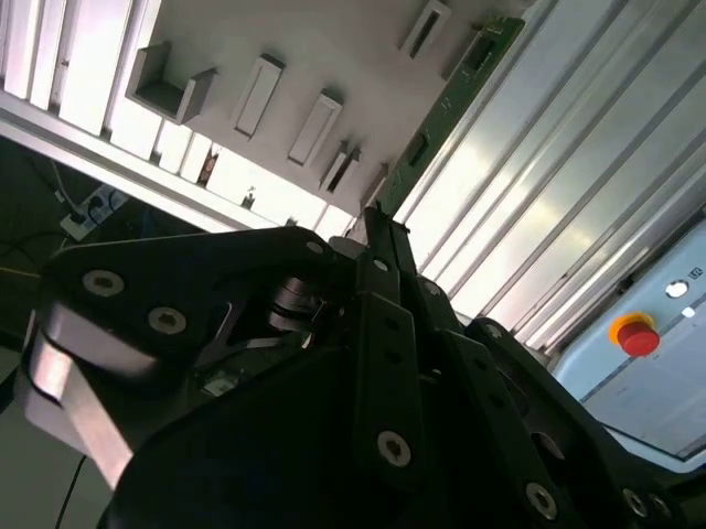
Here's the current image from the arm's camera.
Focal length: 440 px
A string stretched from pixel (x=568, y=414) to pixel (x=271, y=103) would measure 11.1 inches.
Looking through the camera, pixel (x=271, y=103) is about 12.3 inches away.
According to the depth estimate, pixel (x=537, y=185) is 13.7 inches from the camera.
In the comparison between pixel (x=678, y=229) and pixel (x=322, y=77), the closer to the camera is pixel (x=322, y=77).
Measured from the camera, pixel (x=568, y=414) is 3.9 inches away.
